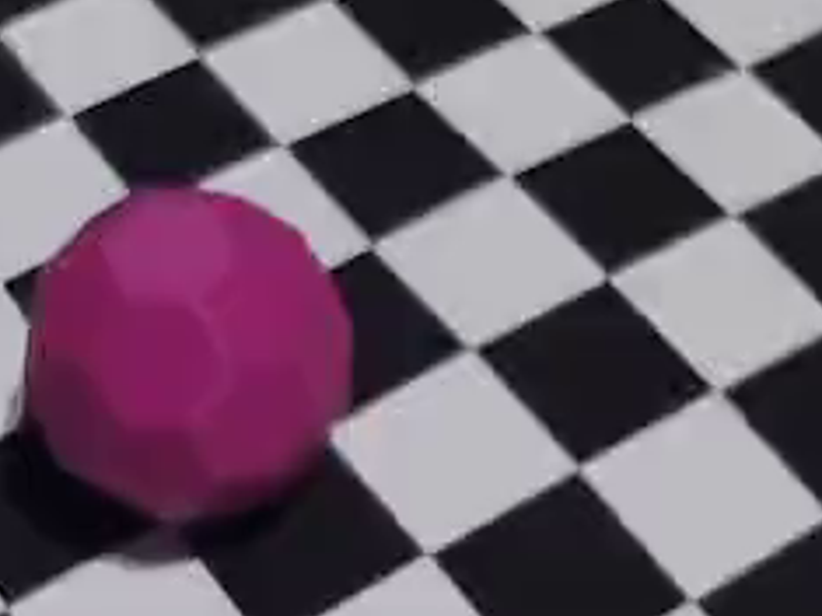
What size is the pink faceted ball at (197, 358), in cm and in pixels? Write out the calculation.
Actual size ≈ 3.2 cm
Opposite edges: (44, 273), (325, 429)
Size in pixels = sqrt((325 - 44)^2 + (429 - 273)^2) = 321 px
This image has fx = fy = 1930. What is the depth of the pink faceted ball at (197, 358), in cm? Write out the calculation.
Depth = focal length * actual size / size in pixels = 1930 * 3.2 / 321 = 19.2 cm
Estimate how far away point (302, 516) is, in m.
0.207
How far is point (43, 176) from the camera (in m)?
0.236
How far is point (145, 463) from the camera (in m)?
0.188
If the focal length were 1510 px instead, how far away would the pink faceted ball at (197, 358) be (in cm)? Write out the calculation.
Depth = focal length * actual size / size in pixels = 1510 * 3.2 / 321 = 15.1 cm
